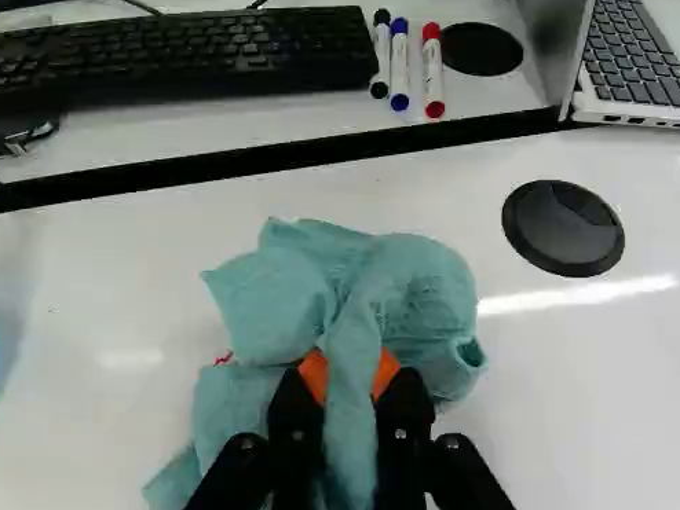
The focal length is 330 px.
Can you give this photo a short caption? A robot gripper grasps a crumpled teal cloth on a glossy white desk.
From the camera, how far is the black keyboard at x=171, y=58 (m)? Just the number. 0.283
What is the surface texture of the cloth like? Soft and wrinkled
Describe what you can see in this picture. My black gripper with orange tips is holding a bunched-up teal cloth on a white desk, with a black keyboard, three markers and part of a laptop behind it.
